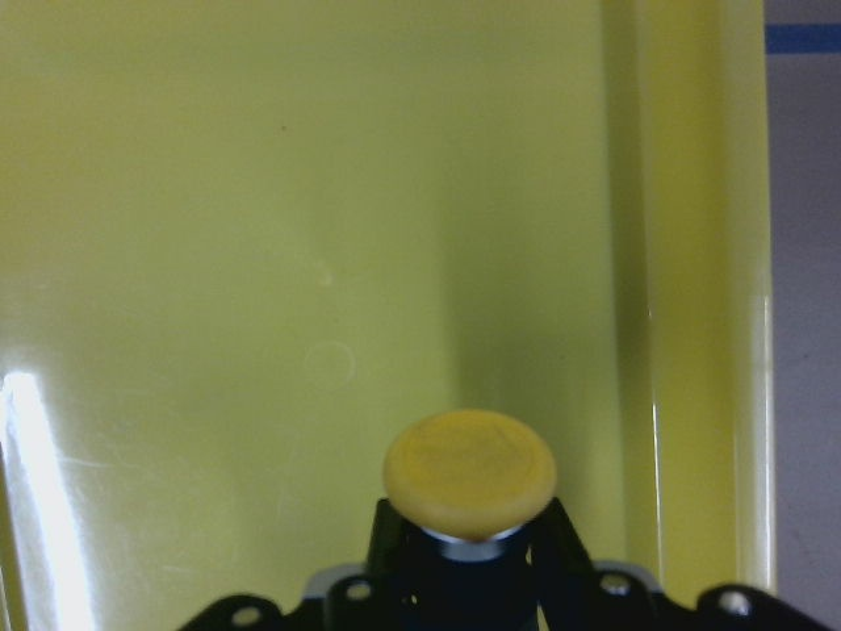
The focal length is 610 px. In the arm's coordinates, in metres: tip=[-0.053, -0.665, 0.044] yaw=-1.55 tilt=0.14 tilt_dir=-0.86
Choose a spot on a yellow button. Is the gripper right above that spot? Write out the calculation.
Yellow button: pixel (468, 473)
Going straight down, the gripper lands at: (468, 535)
Gap right in the picture ≈ -0.004 m
Gap up in the picture ≈ 0.023 m
Picture right, in the arm's axes = (cos(yaw), sin(yaw)) = (cos(-1.55), sin(-1.55)) = (0.021, -1.000)
Picture up, in the arm's axes = (-sin(yaw), cos(yaw)) = (1.000, 0.021)
Move = gap right * picture right + gap up * picture up = -0.004 * (0.021, -1.000) + 0.023 * (1.000, 0.021) = (0.023, 0.004) m
Target = tip + move = (-0.053, -0.665) + (0.023, 0.004) = (-0.030, -0.661) m
Length of the move = sqrt(0.023^2 + 0.004^2) = 0.023 m
Lined up (within 0.02 m)? 0.023 >= 0.02, so no
